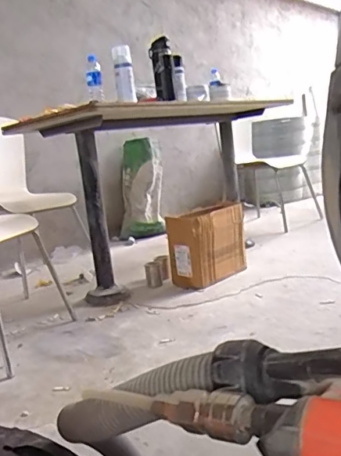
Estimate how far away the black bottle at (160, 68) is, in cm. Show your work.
Edges: (157, 37), (168, 100)
Actual size: about 23.5 cm
Size in pixels = sqrt((168 - 157)^2 + (100 - 37)^2) = 64 px
Focal length: about 480 px
Depth = focal length * actual size / size in pixels = 480 * 23.5 / 64 = 176.2 cm
